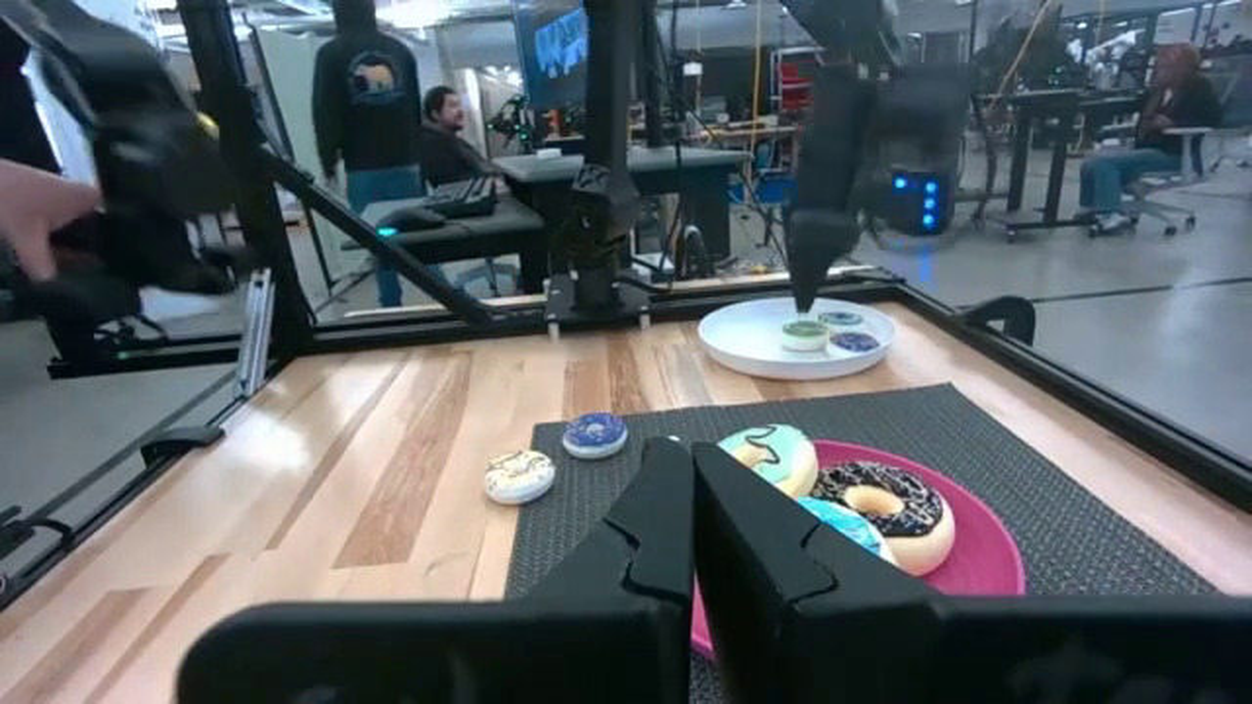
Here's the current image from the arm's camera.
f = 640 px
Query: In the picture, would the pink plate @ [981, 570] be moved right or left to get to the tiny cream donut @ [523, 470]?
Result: left
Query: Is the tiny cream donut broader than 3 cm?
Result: yes
